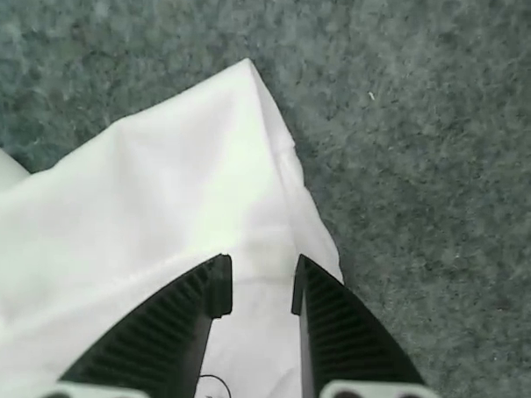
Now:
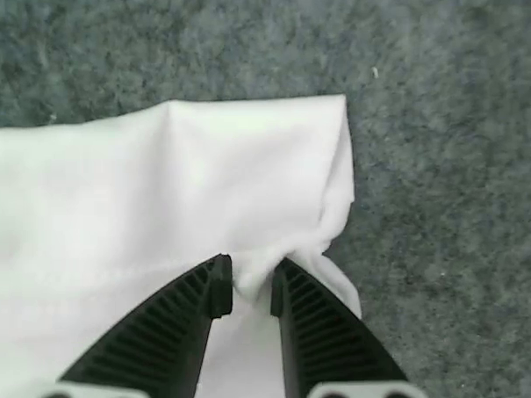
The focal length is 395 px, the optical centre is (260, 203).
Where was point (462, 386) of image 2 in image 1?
[495, 359]
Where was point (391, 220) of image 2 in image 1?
[404, 216]
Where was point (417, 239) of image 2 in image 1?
[429, 229]
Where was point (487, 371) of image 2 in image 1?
[516, 342]
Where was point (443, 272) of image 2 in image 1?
[458, 255]
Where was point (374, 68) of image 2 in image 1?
[370, 92]
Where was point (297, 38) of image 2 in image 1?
[304, 78]
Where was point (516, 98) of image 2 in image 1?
[493, 99]
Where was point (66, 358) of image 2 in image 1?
hidden
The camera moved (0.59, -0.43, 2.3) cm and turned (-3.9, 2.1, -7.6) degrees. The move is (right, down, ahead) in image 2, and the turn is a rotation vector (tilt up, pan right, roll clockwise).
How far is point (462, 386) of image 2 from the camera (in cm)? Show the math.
Match in image 1: (495, 359)
Lens distortion: small
Corrected for the turn = (495, 359) rotated by (3.9, -2.1, 7.6) degrees = (450, 353)
Shift in y = 353 - 386 = -33 px
Pixels from centre = 353 - 203 = 150 px
Depth = (focal length × move down - pixels from centre × move ahead) / shift = (395 × (-0.43) - 150 × 2.3) / (-33) = (-169.85 - 345) / (-33) = -514.85 / (-33) = 15.6 cm
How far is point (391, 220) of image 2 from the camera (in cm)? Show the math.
Match in image 1: (404, 216)
Lens distortion: small
Corrected for the turn = (404, 216) rotated by (3.9, -2.1, 7.6) degrees = (386, 207)
Shift in y = 207 - 220 = -13 px
Pixels from centre = 207 - 203 = 4 px
Depth = (focal length × move down - pixels from centre × move ahead) / shift = (395 × (-0.43) - 4 × 2.3) / (-13) = (-169.85 - 9.2) / (-13) = -179.05 / (-13) = 13.8 cm
